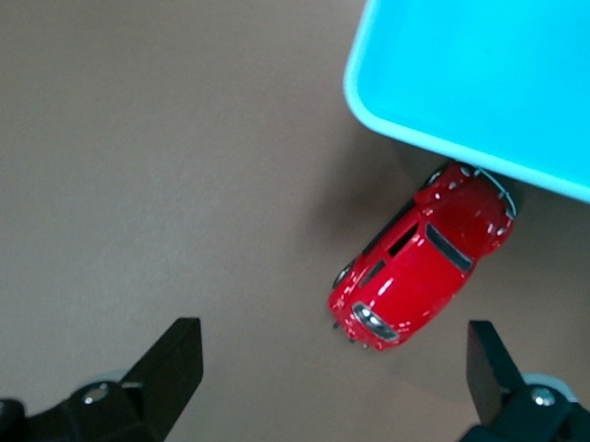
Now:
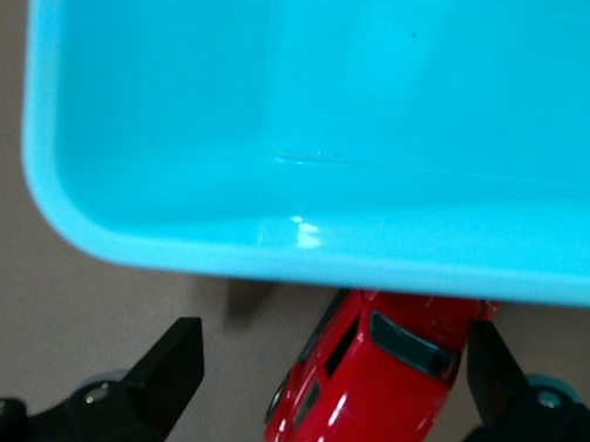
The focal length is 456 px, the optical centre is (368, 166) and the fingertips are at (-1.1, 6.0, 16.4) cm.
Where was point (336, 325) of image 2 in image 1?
[399, 227]
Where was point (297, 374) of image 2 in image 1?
[362, 259]
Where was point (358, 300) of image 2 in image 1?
[418, 214]
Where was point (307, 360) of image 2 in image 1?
[372, 250]
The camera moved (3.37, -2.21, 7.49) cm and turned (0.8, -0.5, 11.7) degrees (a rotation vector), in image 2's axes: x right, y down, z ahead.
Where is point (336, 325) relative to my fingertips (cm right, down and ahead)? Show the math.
Same point in image 1: (399, 227)
Lens distortion: small
Without the rotation = (399, 227) rotated by (-0.8, 0.5, -11.7) degrees = (415, 226)
Parallax in y = 226 - 325 = -99 px
Pixels from centre = 226 - 166 = 60 px
Depth = (focal length · move down - pixels from centre · move ahead) / parallax = (456 · (-2.21) - 60 · 7.49) / (-99) = (-1007.76 - 449.4) / (-99) = -1457.16 / (-99) = 14.7 cm
Right of the camera = (x - centre x) · depth / focal length = (336 - 368) · 14.7 / 456 = -1.0 cm
Down from the camera = (y - centre y) · depth / focal length = (325 - 166) · 14.7 / 456 = 5.1 cm
From the fingertips = (right, down, depth) - fingertips = (-1.0, 5.1, 14.7) - (-1.1, 6.0, 16.4) = (0.1, -0.9, -1.7) cm
If I closed now, would that point be between the fingertips? maybe
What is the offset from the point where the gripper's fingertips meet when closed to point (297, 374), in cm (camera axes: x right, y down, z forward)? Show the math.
Same point in image 1: (362, 259)
Lens distortion: small
Without the rotation = (362, 259) rotated by (-0.8, 0.5, -11.7) degrees = (386, 264)
Parallax in y = 264 - 374 = -110 px
Pixels from centre = 264 - 166 = 98 px
Depth = (focal length · move down - pixels from centre · move ahead) / parallax = (456 · (-2.21) - 98 · 7.49) / (-110) = (-1007.76 - 734.02) / (-110) = -1741.78 / (-110) = 15.8 cm
Right of the camera = (x - centre x) · depth / focal length = (297 - 368) · 15.8 / 456 = -2.5 cm
Down from the camera = (y - centre y) · depth / focal length = (374 - 166) · 15.8 / 456 = 7.2 cm
From the fingertips = (right, down, depth) - fingertips = (-2.5, 7.2, 15.8) - (-1.1, 6.0, 16.4) = (-1.4, 1.2, -0.6) cm
If I closed now, would that point be between the fingertips? maybe
